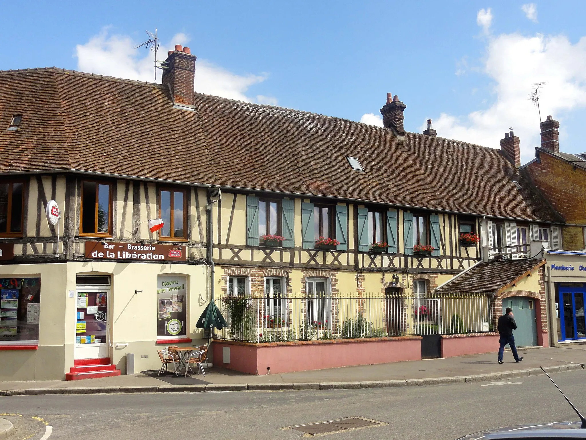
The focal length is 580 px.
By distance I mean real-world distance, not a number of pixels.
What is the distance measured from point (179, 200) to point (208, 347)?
427 centimetres

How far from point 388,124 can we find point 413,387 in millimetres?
15713

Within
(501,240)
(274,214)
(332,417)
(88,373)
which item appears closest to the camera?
(332,417)

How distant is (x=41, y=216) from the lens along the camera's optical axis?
1496 cm

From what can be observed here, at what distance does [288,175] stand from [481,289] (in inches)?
300

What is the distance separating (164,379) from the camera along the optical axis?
14023 mm

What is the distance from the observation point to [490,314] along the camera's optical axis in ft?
63.4

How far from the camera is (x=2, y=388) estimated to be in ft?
43.5

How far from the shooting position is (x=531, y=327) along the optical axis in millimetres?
20812

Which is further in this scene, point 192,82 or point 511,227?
point 511,227

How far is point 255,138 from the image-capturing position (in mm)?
20250

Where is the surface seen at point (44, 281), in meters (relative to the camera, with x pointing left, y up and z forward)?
(6.33, -1.56, 14.75)

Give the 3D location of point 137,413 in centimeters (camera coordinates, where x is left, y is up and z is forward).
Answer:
(259, -322, 964)

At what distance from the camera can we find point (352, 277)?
19.4m

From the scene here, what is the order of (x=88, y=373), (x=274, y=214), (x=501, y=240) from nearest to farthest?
(x=88, y=373) < (x=274, y=214) < (x=501, y=240)

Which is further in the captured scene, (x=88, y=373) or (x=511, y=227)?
(x=511, y=227)

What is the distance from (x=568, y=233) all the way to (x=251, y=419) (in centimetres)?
2083

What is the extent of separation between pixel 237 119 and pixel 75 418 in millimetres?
13418

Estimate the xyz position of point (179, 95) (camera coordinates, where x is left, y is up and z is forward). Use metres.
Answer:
(3.84, 4.20, 19.50)

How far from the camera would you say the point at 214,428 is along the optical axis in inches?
323

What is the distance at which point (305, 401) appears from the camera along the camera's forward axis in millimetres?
10664

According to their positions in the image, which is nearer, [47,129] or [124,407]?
[124,407]

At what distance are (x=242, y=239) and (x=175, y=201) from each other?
2.32 meters
